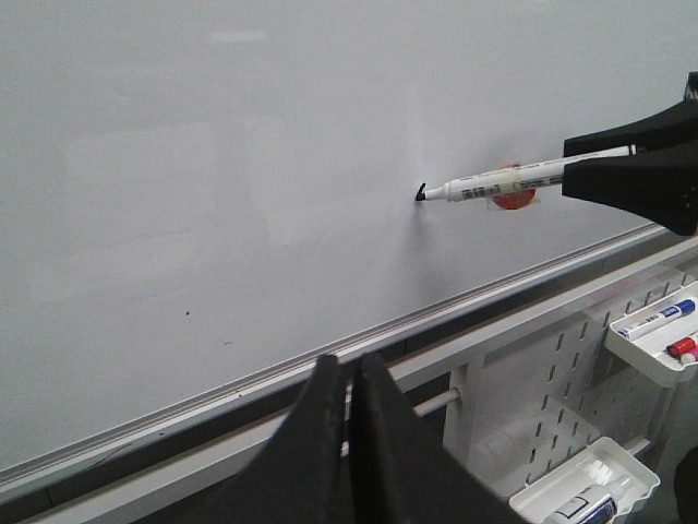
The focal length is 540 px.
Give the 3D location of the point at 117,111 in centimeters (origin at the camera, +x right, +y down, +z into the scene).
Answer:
(-10.2, -5.6, 23.9)

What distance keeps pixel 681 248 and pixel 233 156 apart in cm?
55.9

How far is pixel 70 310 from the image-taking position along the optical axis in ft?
0.857

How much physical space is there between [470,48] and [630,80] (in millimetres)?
182

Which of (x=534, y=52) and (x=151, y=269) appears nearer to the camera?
(x=151, y=269)

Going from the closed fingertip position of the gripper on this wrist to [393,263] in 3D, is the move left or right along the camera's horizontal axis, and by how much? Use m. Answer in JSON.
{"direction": "right", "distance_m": 0.030}

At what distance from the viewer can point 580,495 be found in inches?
25.15

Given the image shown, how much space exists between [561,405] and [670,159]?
423 millimetres

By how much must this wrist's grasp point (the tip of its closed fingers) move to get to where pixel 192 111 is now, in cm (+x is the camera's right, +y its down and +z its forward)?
(-7.4, -9.4, 13.9)

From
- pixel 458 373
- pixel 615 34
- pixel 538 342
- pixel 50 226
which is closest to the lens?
pixel 50 226

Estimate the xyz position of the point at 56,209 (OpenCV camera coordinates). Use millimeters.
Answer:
(-130, -14, 241)

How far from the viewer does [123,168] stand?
0.249 meters

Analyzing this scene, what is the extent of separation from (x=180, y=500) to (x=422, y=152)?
274 millimetres

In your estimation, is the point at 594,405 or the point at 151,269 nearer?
the point at 151,269

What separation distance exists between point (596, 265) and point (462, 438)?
0.209 metres

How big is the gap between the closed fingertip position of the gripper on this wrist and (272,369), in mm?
241

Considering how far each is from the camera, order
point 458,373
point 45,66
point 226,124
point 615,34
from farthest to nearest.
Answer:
point 458,373, point 615,34, point 226,124, point 45,66

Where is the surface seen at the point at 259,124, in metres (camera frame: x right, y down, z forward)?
(-0.046, -0.059, 0.276)

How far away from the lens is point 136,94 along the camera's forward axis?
0.240m

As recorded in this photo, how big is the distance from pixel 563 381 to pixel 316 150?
1.455 feet

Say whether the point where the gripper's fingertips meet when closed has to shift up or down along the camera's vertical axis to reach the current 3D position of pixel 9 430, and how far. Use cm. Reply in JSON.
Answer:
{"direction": "down", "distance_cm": 6.1}

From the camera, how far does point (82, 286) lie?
0.260 meters

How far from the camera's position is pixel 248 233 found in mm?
297

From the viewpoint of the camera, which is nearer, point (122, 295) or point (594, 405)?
point (122, 295)

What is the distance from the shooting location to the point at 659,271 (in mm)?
607

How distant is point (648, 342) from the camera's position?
603 mm

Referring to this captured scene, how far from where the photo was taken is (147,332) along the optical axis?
0.288m
